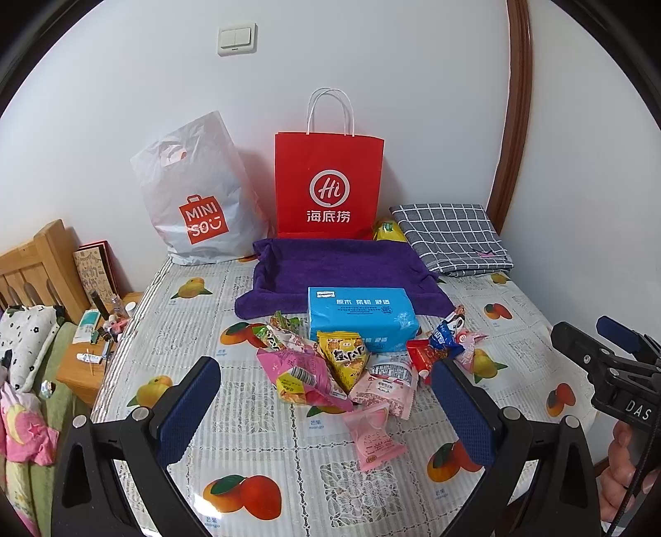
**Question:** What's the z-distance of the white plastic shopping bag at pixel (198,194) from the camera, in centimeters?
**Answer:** 43 cm.

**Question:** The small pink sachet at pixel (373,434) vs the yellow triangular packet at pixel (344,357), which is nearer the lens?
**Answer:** The small pink sachet.

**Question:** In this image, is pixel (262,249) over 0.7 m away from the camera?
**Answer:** No.

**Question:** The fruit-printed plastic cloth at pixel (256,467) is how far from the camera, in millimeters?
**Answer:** 216 mm.

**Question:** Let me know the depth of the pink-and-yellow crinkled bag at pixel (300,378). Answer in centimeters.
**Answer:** 25 cm.

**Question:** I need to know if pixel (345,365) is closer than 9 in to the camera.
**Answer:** No.

